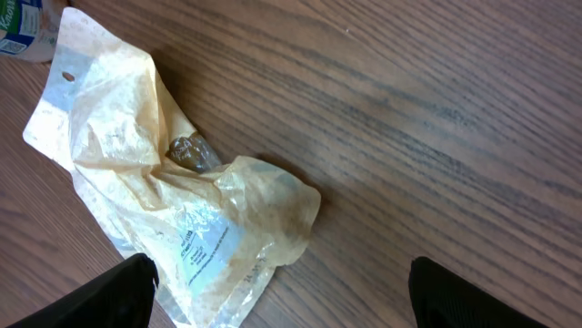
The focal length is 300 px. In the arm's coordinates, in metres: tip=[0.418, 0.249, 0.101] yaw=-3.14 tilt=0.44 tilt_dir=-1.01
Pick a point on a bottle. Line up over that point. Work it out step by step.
Bottle: at (29, 16)
Going straight down, the gripper lands at: (326, 206)
Offset right in the image ~ -0.215 m
Offset up in the image ~ 0.131 m
Image right, in the arm's axes = (cos(yaw), sin(yaw)) = (cos(-3.14), sin(-3.14)) = (-1.000, -0.002)
Image up, in the arm's axes = (-sin(yaw), cos(yaw)) = (0.002, -1.000)
Move = offset right * image right + offset up * image up = -0.215 * (-1.000, -0.002) + 0.131 * (0.002, -1.000) = (0.215, -0.131) m
New position = tip + move = (0.418, 0.249) + (0.215, -0.131) = (0.633, 0.118) m
Distance to move = sqrt(0.215**2 + (-0.131)**2) = 0.252 m
Lined up before moving (within 0.02 m)? 0.252 >= 0.02, so no
